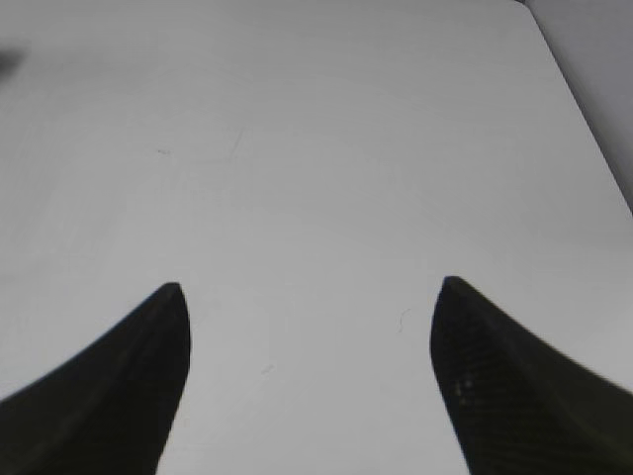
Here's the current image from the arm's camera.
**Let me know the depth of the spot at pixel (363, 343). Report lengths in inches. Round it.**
13 inches

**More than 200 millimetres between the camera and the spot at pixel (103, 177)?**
yes

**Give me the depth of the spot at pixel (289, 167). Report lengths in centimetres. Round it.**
43 centimetres

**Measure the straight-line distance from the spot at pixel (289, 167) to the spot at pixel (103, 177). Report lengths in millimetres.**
158 millimetres

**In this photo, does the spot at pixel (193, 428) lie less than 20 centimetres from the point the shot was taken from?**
no

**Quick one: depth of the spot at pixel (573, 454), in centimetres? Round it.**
6 centimetres

